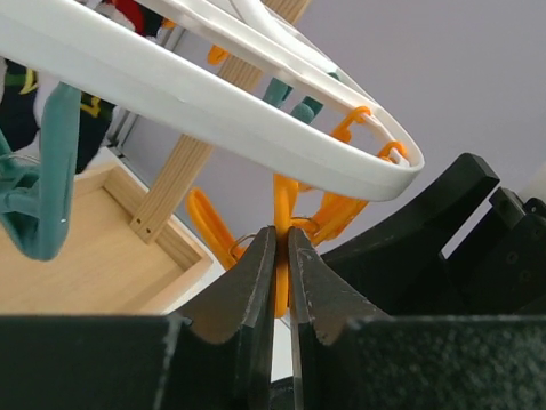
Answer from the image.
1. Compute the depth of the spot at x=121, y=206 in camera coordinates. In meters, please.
Depth: 0.735 meters.
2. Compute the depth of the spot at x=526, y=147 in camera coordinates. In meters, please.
Depth: 0.590 meters.
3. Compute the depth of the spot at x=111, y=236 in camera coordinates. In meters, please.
Depth: 0.676 meters.
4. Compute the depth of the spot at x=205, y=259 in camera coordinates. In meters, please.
Depth: 0.704 meters.
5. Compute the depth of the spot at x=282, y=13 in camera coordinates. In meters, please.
Depth: 0.451 meters.
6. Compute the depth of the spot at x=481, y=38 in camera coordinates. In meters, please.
Depth: 0.569 meters.
